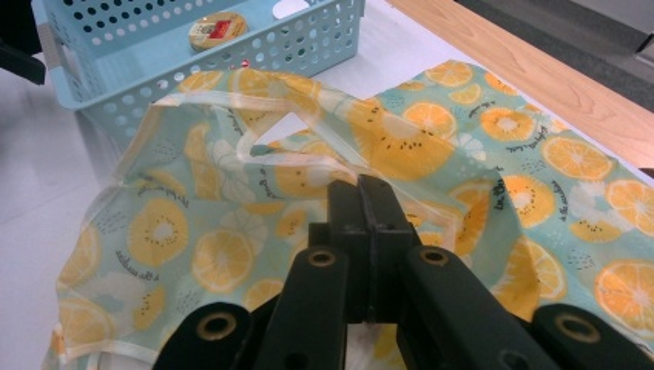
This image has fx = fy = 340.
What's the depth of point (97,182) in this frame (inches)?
~12.4 inches
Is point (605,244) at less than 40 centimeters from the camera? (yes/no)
yes
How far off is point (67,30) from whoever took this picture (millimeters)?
~367 millimeters
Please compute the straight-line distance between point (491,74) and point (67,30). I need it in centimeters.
~46.1 centimeters
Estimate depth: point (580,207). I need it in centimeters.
~26.1 centimeters
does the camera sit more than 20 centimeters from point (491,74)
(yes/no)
yes
